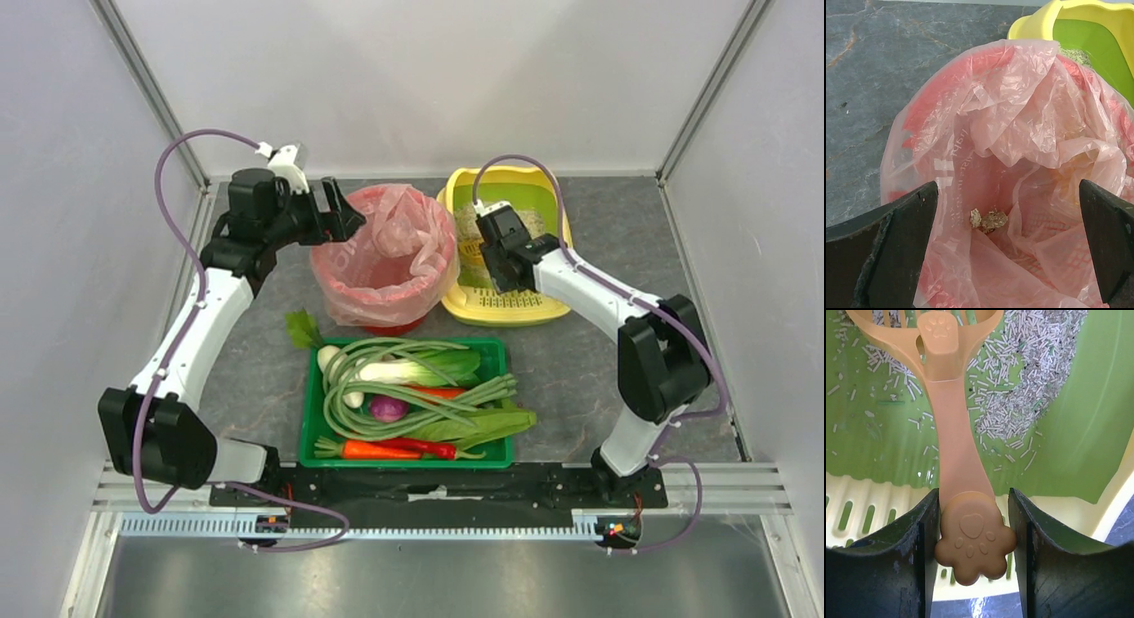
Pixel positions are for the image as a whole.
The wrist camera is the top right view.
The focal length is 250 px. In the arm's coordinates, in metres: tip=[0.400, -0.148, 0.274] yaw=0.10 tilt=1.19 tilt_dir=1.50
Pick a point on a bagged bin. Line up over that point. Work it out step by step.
Bagged bin: pixel (939, 122)
Where the gripper would land: (954, 208)
Offset right in the image ≈ -0.037 m
Offset up in the image ≈ 0.052 m
Image right, in the arm's axes = (cos(yaw), sin(yaw)) = (cos(0.10), sin(0.10)) = (0.995, 0.100)
Image up, in the arm's axes = (-sin(yaw), cos(yaw)) = (-0.100, 0.995)
Move = offset right * image right + offset up * image up = -0.037 * (0.995, 0.100) + 0.052 * (-0.100, 0.995) = (-0.042, 0.048) m
Goal = tip + move = (0.400, -0.148) + (-0.042, 0.048) = (0.358, -0.100) m
Length of the move = sqrt((-0.042)^2 + 0.048^2) = 0.064 m
Lined up to begin with (within 0.02 m)? 0.064 >= 0.02, so no
